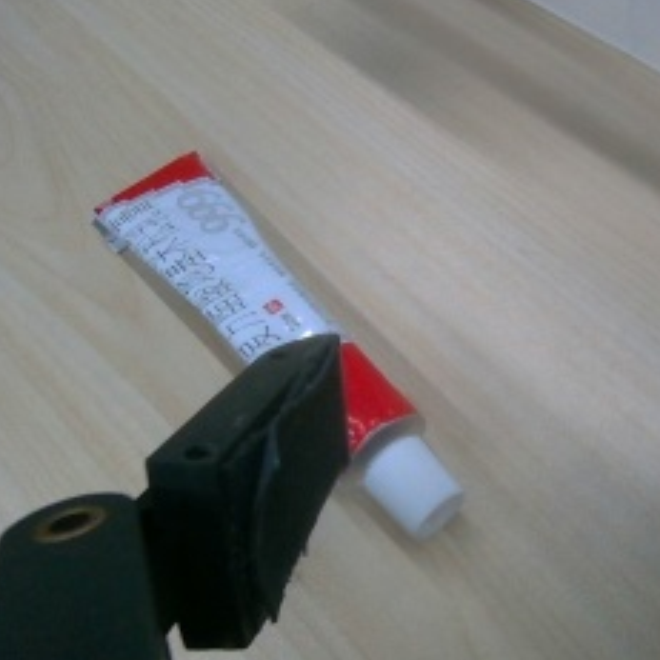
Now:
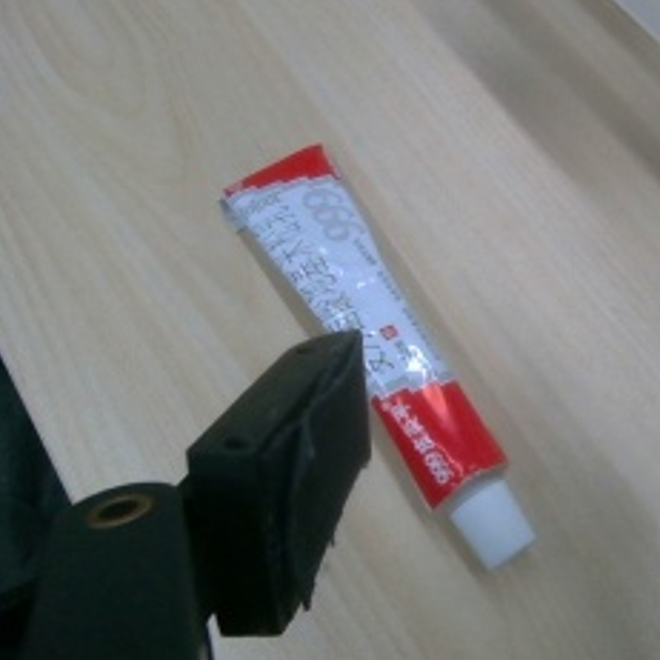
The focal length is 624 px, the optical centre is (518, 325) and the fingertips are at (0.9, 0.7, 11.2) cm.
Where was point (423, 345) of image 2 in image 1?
[311, 313]
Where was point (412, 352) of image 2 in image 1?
[301, 322]
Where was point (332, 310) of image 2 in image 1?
[211, 296]
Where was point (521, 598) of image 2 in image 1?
[468, 574]
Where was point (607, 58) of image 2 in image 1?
[479, 23]
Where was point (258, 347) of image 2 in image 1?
[148, 361]
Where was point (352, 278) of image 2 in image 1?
[232, 263]
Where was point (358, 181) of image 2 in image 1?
[237, 179]
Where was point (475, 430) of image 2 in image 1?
[376, 385]
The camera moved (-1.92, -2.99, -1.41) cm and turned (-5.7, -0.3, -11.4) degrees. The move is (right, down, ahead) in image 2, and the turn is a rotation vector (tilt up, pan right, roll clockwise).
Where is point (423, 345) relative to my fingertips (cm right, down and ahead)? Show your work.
Same point in image 1: (311, 313)
Lens distortion: small
Without the rotation = (311, 313) rotated by (5.7, 0.3, 11.4) degrees = (325, 210)
Shift in y = 210 - 345 = -135 px
Pixels from centre = 210 - 325 = -115 px
Depth = (focal length * move down - pixels from centre * move ahead) / shift = (624 * (-2.99) - (-115) * (-1.41)) / (-135) = (-1865.76 - 162.15) / (-135) = -2027.91 / (-135) = 15.0 cm
Right of the camera = (x - centre x) * depth / focal length = (423 - 518) * 15.0 / 624 = -2.3 cm
Down from the camera = (y - centre y) * depth / focal length = (345 - 325) * 15.0 / 624 = 0.5 cm
Offset = (right, down, depth) - fingertips = (-2.3, 0.5, 15.0) - (0.9, 0.7, 11.2) = (-3.2, -0.2, 3.8) cm
If I closed now, would that point be between the fingertips? no
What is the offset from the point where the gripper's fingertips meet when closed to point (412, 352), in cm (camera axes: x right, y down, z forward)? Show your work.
Same point in image 1: (301, 322)
Lens distortion: small
Without the rotation = (301, 322) rotated by (5.7, 0.3, 11.4) degrees = (314, 217)
Shift in y = 217 - 352 = -135 px
Pixels from centre = 217 - 325 = -108 px
Depth = (focal length * move down - pixels from centre * move ahead) / shift = (624 * (-2.99) - (-108) * (-1.41)) / (-135) = (-1865.76 - 152.28) / (-135) = -2018.04 / (-135) = 14.9 cm
Right of the camera = (x - centre x) * depth / focal length = (412 - 518) * 14.9 / 624 = -2.5 cm
Down from the camera = (y - centre y) * depth / focal length = (352 - 325) * 14.9 / 624 = 0.6 cm
Offset = (right, down, depth) - fingertips = (-2.5, 0.6, 14.9) - (0.9, 0.7, 11.2) = (-3.4, -0.1, 3.7) cm
If I closed now, would that point be between the fingertips? no
